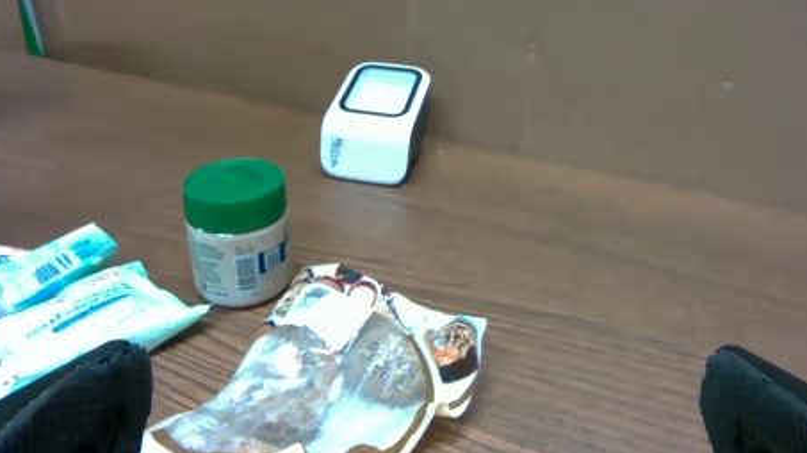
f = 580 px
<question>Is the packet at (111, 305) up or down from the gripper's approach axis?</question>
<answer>The gripper should go down.</answer>
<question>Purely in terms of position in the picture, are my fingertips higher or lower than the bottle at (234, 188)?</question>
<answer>The fingertips are lower in the picture.</answer>
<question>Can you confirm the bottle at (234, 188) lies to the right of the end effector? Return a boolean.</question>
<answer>false</answer>
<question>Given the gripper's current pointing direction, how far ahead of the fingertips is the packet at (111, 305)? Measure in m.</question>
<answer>0.205 m from the fingertips.</answer>
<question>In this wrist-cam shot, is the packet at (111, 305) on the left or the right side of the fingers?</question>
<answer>Should be left.</answer>
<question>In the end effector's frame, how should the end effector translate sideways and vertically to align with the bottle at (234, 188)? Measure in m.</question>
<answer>Move 0.127 m left and 0.100 m down.</answer>
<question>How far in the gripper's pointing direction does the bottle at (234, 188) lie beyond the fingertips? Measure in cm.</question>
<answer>Around 25.8 cm forward.</answer>
